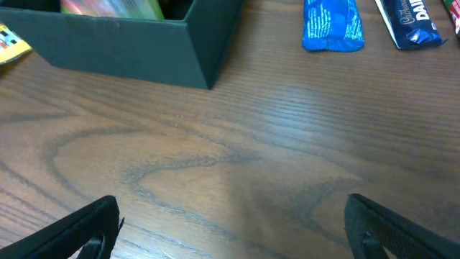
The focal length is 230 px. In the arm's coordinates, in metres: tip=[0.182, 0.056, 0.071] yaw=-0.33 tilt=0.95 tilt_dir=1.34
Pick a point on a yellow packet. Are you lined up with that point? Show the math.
Yellow packet: pixel (15, 47)
Where the gripper would land if lowered vertically: (244, 234)
Gap right in the picture ~ -0.285 m
Gap up in the picture ~ 0.218 m
Picture right, in the arm's axes = (cos(yaw), sin(yaw)) = (cos(-0.33), sin(-0.33)) = (0.946, -0.324)
Picture up, in the arm's axes = (-sin(yaw), cos(yaw)) = (0.324, 0.946)
Move = gap right * picture right + gap up * picture up = -0.285 * (0.946, -0.324) + 0.218 * (0.324, 0.946) = (-0.199, 0.299) m
Goal = tip + move = (0.182, 0.056) + (-0.199, 0.299) = (-0.017, 0.355) m
Length of the move = sqrt((-0.199)**2 + 0.299**2) = 0.359 m
Lined up (within 0.02 m)? 0.359 >= 0.02, so no
